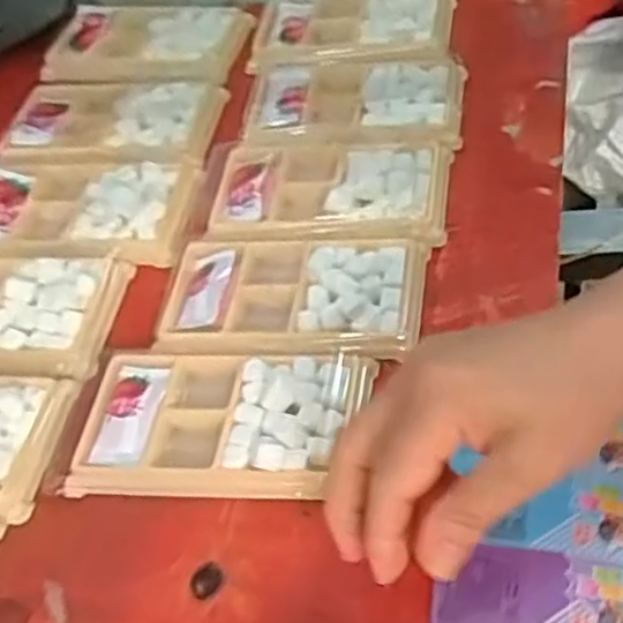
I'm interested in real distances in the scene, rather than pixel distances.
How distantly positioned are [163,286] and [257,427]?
0.121 meters

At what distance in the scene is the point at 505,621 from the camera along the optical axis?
0.280 metres

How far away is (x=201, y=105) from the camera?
0.542m

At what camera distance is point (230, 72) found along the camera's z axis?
57.2cm

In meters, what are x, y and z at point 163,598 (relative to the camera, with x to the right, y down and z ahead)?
(-0.063, 0.122, 0.322)

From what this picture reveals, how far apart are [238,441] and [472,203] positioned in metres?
0.198

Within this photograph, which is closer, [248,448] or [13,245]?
[248,448]

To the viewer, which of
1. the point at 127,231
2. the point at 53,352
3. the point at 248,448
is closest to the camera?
the point at 248,448

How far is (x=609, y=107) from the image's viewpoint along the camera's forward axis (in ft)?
3.226

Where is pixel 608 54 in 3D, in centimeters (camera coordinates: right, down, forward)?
(37.8, -31.7, 100.4)

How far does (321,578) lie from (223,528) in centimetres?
5.3

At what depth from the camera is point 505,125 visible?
1.600 ft

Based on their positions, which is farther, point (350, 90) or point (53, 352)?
point (350, 90)

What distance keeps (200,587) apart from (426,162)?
274 mm

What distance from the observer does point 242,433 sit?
360 millimetres

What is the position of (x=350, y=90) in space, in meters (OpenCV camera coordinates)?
(0.028, -0.133, 0.518)

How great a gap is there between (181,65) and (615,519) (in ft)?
1.382

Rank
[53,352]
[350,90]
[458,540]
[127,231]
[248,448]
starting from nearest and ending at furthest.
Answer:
[458,540]
[248,448]
[53,352]
[127,231]
[350,90]

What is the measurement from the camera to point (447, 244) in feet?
1.415

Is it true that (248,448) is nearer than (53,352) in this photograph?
Yes

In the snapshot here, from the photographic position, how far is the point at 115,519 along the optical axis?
1.159ft

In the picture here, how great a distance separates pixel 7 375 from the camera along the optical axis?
41.3 cm
